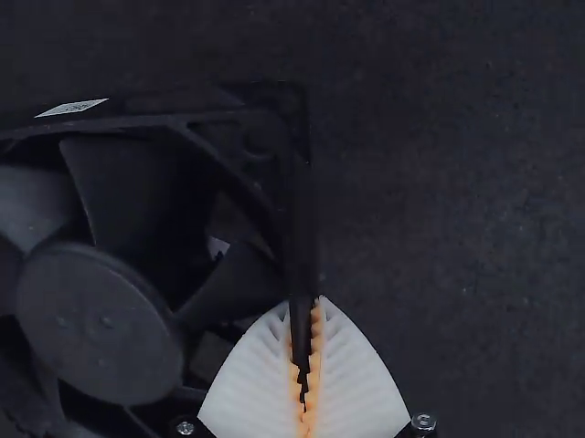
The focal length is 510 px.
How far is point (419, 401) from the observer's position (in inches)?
8.08

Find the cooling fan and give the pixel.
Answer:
(137, 274)

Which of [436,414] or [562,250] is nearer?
[562,250]

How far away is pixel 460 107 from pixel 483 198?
0.034 metres

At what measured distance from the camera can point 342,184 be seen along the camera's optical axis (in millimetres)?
178

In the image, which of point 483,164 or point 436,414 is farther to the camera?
point 436,414

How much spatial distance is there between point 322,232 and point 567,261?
98 mm

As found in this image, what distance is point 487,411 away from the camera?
0.200m

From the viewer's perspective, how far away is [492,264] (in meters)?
0.177

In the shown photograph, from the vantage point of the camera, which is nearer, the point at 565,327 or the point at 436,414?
the point at 565,327

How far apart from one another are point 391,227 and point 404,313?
3.6 cm

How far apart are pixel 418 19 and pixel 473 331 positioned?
0.399ft

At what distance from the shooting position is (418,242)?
18.0 cm

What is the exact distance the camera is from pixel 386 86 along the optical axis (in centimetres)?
16.3

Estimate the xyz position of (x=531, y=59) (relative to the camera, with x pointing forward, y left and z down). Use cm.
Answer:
(14.8, -8.1, -5.9)

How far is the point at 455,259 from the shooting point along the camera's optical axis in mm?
180

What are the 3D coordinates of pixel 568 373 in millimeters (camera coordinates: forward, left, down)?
(186, -121, 65)

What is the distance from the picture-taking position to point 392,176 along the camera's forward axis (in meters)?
0.174
